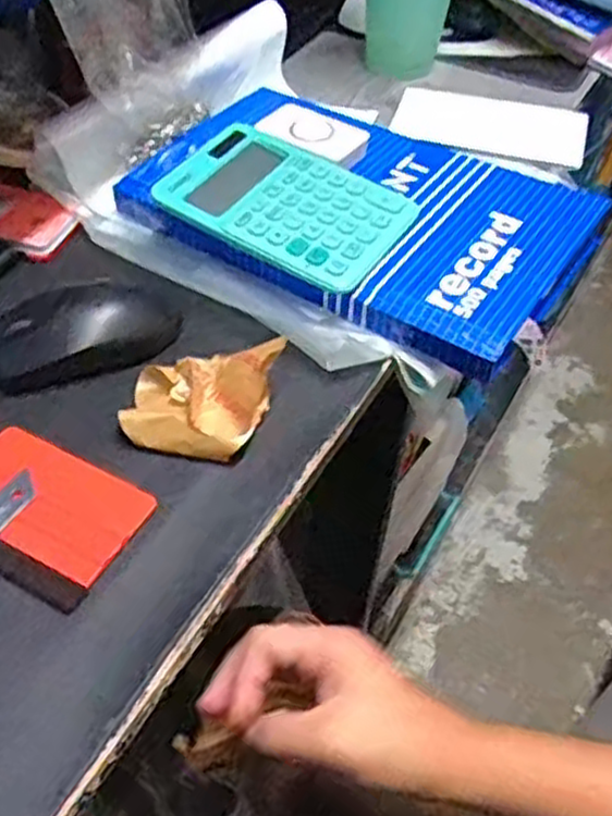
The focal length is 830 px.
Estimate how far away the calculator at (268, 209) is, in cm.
53.4
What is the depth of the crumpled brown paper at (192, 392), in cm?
44.5
